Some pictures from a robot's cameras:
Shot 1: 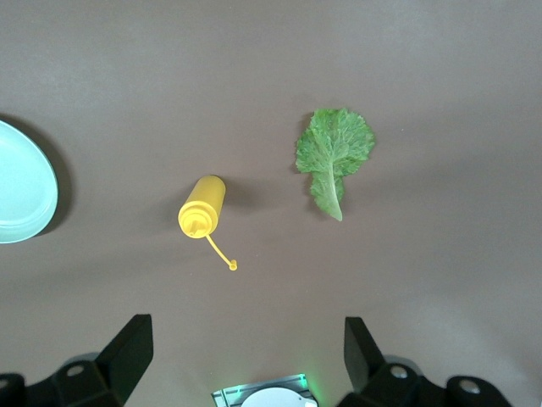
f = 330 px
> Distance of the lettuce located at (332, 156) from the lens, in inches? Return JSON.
{"estimate_in": 19.6}
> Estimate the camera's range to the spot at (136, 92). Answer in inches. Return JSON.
{"estimate_in": 18.5}
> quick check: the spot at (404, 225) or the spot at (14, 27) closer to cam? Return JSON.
{"estimate": "spot at (14, 27)"}
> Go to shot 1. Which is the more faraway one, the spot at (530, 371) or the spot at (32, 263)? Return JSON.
{"estimate": "spot at (530, 371)"}
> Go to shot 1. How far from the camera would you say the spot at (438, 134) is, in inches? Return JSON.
{"estimate_in": 20.5}
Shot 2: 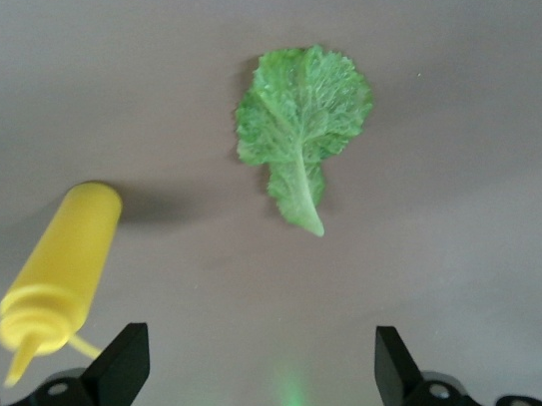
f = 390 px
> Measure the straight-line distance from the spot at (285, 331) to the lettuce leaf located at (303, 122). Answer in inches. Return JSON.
{"estimate_in": 11.4}
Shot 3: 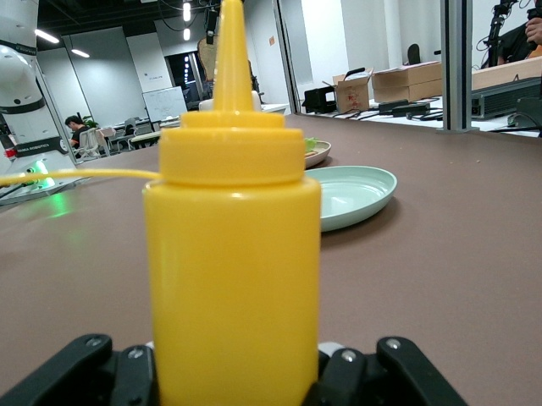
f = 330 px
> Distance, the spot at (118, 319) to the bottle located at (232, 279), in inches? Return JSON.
{"estimate_in": 9.9}
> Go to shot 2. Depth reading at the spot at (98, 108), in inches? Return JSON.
{"estimate_in": 12.4}
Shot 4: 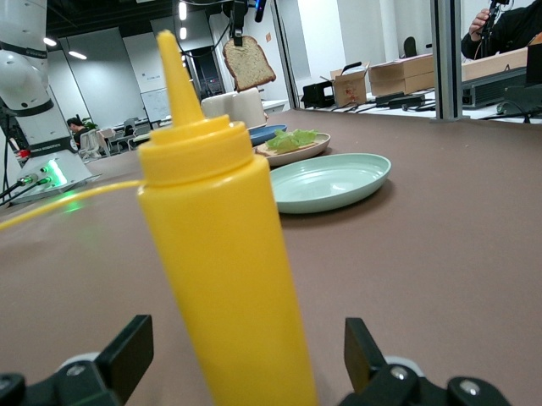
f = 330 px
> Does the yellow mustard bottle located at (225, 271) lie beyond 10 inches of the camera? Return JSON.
{"estimate": false}
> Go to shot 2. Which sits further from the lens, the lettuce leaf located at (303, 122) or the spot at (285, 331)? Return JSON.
{"estimate": "spot at (285, 331)"}
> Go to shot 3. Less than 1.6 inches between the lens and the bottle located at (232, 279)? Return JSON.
{"estimate": false}
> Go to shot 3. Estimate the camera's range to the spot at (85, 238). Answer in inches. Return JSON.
{"estimate_in": 19.9}
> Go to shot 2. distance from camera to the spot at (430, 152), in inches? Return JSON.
{"estimate_in": 15.1}
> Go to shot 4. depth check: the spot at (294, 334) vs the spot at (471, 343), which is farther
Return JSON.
{"estimate": "spot at (471, 343)"}
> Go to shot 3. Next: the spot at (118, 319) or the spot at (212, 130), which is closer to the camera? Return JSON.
{"estimate": "spot at (212, 130)"}
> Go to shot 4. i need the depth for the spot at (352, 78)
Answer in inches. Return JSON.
{"estimate_in": 57.0}
